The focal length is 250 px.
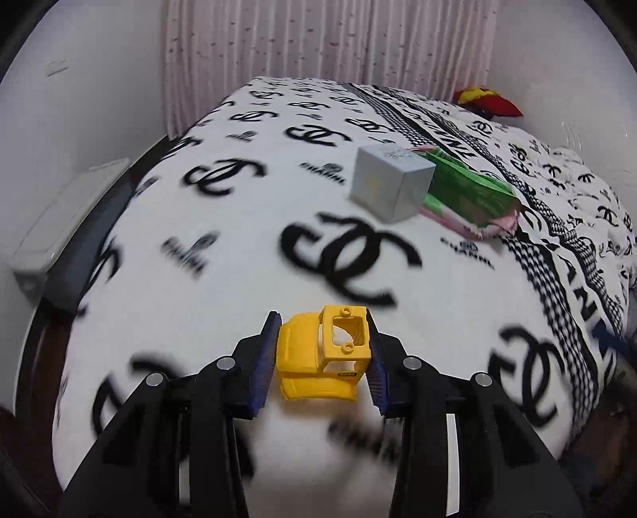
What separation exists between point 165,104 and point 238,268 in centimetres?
228.7

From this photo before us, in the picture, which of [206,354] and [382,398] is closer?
[382,398]

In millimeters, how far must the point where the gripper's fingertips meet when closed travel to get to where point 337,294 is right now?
45

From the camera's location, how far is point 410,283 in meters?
0.18

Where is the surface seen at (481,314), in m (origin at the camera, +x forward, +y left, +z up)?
(0.169, -0.134, -0.046)

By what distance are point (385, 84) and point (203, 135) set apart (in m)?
1.99

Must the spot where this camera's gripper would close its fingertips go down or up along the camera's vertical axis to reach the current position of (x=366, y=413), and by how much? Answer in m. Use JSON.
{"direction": "down", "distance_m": 0.053}

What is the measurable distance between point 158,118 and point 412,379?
2352mm

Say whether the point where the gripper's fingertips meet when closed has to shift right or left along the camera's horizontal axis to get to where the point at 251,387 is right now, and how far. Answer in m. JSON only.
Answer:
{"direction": "left", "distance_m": 0.022}

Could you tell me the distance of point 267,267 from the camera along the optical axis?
0.18 meters

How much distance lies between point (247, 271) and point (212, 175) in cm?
17.4

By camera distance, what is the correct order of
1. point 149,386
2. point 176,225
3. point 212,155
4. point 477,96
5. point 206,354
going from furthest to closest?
point 477,96
point 212,155
point 176,225
point 206,354
point 149,386

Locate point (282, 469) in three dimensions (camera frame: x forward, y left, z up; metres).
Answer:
(0.095, 0.020, -0.113)

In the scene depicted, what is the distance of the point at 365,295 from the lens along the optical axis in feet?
0.57

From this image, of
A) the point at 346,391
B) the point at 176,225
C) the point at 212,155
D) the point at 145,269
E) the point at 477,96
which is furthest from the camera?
the point at 477,96

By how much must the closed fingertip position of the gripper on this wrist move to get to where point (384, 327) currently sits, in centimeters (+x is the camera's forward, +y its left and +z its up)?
(2.7, -4.4, -1.1)

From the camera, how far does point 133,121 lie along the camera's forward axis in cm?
116.3

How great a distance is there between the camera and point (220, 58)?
139.5 centimetres

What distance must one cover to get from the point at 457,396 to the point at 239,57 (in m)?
2.29

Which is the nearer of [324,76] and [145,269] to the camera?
[145,269]

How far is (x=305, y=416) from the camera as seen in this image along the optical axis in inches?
4.54

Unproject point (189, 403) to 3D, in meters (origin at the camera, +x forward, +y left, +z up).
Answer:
(0.062, 0.043, -0.047)

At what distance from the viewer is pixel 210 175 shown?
0.28m

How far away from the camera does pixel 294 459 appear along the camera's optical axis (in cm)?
9.9

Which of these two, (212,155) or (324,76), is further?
(324,76)

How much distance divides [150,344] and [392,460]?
16.5cm

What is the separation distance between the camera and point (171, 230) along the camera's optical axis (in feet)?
0.67
